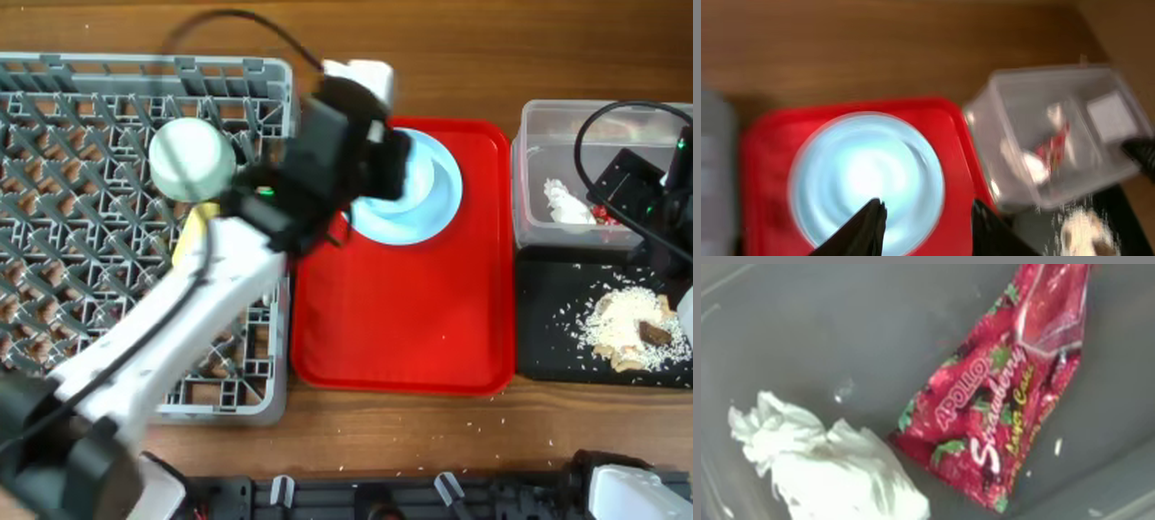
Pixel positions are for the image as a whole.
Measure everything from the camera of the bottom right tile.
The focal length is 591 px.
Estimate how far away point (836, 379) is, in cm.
26.8
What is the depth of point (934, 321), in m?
0.268
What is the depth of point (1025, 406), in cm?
24.2
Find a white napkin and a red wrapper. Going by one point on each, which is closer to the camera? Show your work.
White napkin: pixel (828, 473), depth ~ 21.5 cm
Red wrapper: pixel (1016, 362), depth ~ 24.4 cm
Compare the depths: 21.5 < 24.4
Answer: white napkin
